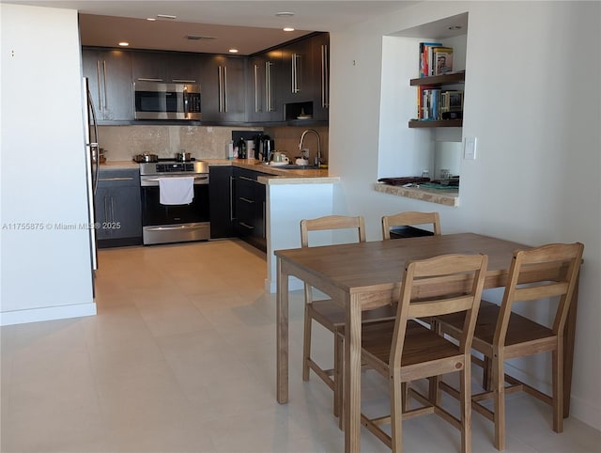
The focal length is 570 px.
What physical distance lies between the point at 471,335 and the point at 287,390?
0.97 metres

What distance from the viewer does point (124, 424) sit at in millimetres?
2555

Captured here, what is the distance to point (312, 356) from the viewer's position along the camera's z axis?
10.9 ft

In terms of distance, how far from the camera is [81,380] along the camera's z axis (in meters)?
3.00

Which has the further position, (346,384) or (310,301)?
(310,301)

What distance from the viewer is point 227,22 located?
4164 mm

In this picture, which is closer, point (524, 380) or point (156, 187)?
point (524, 380)

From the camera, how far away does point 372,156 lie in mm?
4184

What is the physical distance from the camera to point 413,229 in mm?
3660

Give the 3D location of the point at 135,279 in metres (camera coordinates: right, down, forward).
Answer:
(-1.46, 0.47, 5.03)

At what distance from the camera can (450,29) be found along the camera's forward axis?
3652mm

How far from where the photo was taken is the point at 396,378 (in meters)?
2.10

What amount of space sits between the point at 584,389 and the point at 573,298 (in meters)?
0.44

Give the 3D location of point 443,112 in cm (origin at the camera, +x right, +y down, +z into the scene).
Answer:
(94, -75, 372)

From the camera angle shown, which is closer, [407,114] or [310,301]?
[310,301]

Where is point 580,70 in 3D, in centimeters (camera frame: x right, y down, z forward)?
(125, -69, 252)

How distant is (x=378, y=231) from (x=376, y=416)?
177 centimetres

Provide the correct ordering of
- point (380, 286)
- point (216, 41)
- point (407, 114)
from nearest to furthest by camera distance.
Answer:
point (380, 286) < point (407, 114) < point (216, 41)

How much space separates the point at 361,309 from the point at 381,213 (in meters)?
2.11

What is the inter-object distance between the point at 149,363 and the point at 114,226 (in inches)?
131

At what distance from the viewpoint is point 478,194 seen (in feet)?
10.4

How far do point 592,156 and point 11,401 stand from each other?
2.95m

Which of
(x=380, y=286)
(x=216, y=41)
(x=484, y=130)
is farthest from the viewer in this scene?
(x=216, y=41)
